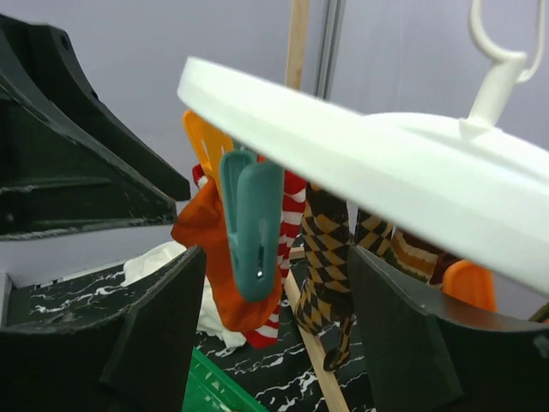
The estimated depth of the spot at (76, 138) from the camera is 15.1 cm.
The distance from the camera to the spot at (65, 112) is 18.9 cm.
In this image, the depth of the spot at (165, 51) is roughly 60.0 cm.
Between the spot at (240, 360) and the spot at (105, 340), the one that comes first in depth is the spot at (105, 340).
